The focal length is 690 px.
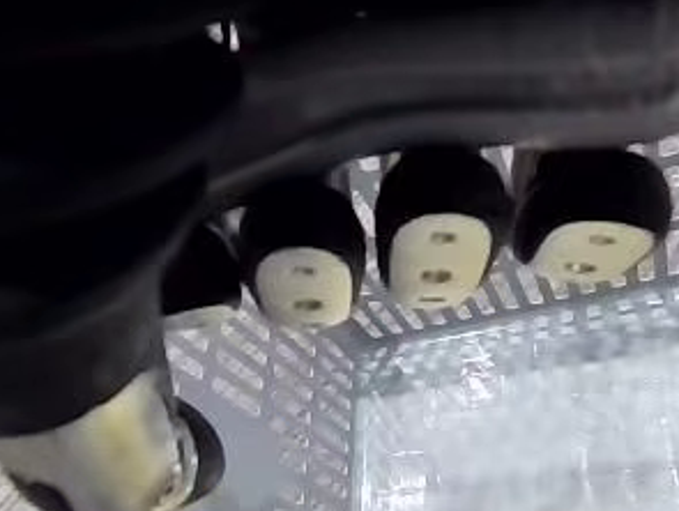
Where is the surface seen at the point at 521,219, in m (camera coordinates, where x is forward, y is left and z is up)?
(0.104, -0.026, 0.005)

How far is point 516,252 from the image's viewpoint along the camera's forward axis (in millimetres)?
110

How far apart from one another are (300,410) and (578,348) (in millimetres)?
153

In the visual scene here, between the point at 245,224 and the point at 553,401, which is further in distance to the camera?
the point at 553,401

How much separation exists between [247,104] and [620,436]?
0.32m

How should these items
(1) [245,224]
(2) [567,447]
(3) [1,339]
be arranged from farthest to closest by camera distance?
(2) [567,447] > (1) [245,224] > (3) [1,339]

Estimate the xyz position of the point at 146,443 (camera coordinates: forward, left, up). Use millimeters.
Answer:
(87, 25, -24)

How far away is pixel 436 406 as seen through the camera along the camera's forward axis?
0.39m

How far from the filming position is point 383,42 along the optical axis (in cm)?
7.8

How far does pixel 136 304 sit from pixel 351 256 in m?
0.04

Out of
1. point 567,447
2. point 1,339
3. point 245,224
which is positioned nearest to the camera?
point 1,339

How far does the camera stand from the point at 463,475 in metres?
0.36

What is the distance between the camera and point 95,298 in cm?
6.3

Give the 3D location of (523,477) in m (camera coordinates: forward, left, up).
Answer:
(0.353, -0.094, -0.114)

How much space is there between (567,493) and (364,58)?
0.32m

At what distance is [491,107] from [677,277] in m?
0.33

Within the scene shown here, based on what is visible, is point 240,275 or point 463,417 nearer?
point 240,275

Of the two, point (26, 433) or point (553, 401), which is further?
point (553, 401)

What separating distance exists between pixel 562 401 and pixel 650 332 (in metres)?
0.06

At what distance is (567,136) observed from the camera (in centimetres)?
8.3

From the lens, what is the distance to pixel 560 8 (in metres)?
0.08

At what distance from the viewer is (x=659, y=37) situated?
75mm

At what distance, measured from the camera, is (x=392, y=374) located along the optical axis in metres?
0.41
